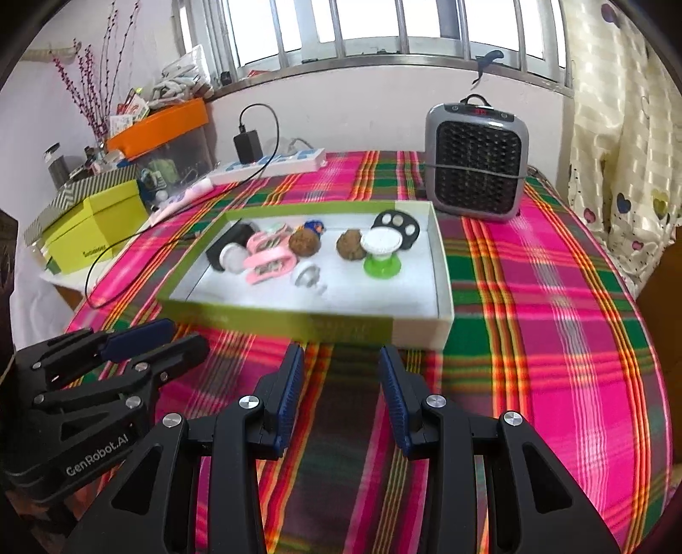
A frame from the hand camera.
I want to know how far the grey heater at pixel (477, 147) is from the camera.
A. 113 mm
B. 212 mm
B. 212 mm
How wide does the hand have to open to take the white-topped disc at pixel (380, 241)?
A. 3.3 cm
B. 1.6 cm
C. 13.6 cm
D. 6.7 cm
A. 3.3 cm
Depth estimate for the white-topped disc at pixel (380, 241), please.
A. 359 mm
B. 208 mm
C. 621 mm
B. 208 mm
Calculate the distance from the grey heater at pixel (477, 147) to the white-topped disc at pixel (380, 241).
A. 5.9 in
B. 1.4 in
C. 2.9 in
A. 5.9 in
